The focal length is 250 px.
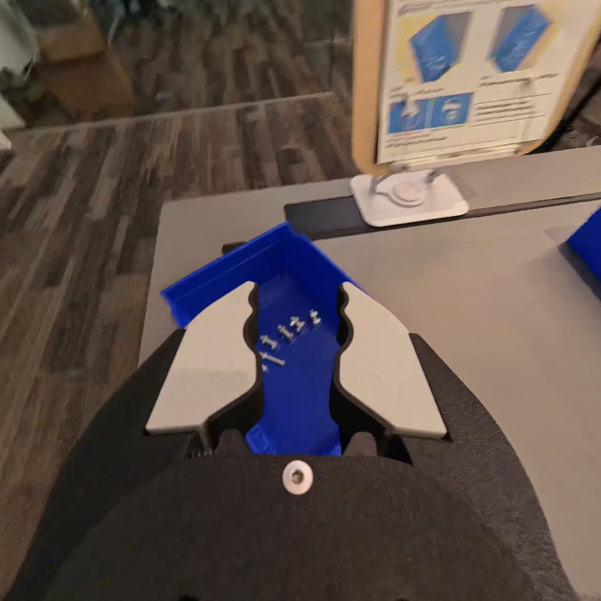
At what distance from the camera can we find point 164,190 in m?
1.744

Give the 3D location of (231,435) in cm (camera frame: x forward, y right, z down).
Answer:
(5.9, -1.6, 3.2)

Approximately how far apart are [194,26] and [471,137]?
5.155 meters

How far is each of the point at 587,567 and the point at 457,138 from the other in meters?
0.555

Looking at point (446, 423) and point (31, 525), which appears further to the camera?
point (31, 525)

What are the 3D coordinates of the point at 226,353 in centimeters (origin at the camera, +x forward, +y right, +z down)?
(8.2, -2.4, 1.7)

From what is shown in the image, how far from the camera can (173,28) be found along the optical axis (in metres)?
3.568

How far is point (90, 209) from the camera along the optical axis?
5.482 feet

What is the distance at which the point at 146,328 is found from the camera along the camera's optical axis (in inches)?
16.53

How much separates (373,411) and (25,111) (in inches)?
157.45

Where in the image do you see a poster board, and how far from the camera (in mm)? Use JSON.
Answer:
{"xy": [455, 81], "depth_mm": 348}

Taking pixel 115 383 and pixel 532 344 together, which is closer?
pixel 532 344

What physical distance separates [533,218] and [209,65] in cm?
370.4

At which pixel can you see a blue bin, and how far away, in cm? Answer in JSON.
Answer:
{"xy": [227, 273], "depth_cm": 38.3}

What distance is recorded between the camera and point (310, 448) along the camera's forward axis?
0.330 m

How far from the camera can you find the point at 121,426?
0.200 ft

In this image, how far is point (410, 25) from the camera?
0.306 meters

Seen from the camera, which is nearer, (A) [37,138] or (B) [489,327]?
(B) [489,327]

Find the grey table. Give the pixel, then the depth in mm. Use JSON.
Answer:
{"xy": [455, 325], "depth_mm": 411}

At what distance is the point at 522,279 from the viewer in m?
0.451
